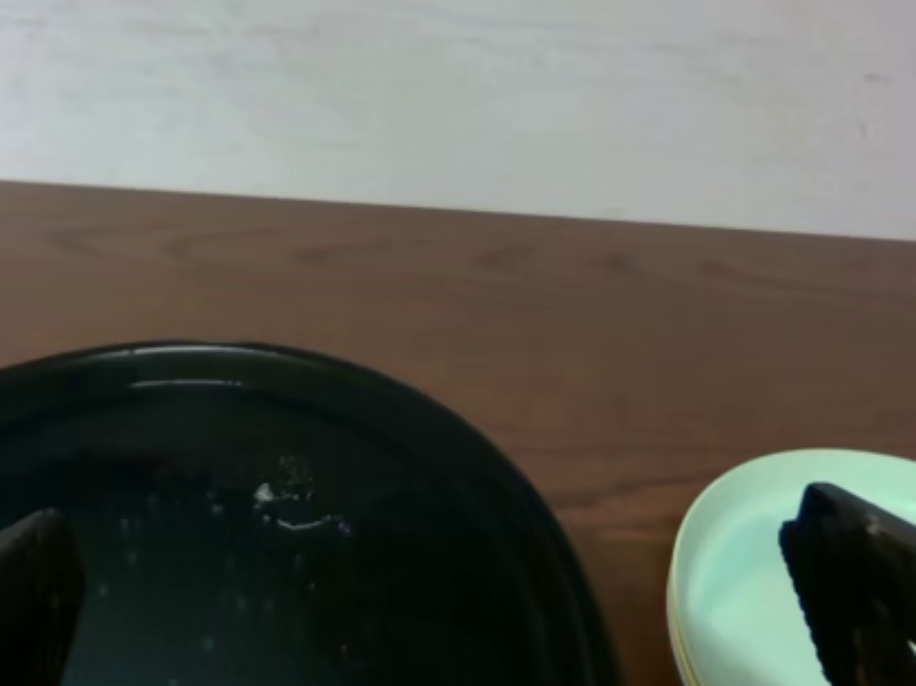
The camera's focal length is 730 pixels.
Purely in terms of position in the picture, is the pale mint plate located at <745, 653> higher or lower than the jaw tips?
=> lower
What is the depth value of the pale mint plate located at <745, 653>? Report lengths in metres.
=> about 0.26 m
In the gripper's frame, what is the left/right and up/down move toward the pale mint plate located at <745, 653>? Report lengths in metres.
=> right 0.12 m and down 0.16 m
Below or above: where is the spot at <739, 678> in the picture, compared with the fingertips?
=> below
